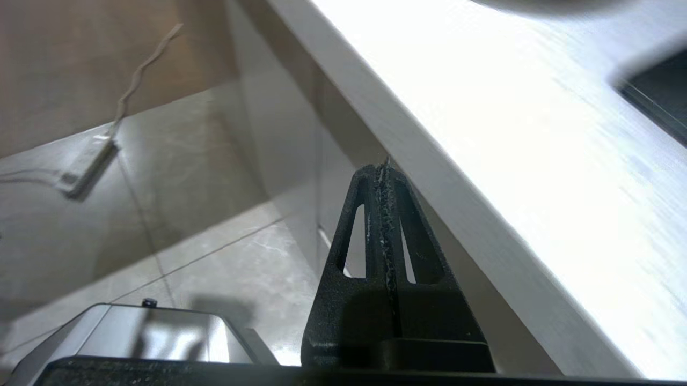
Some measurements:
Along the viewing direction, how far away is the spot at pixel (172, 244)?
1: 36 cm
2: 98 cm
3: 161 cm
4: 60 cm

2

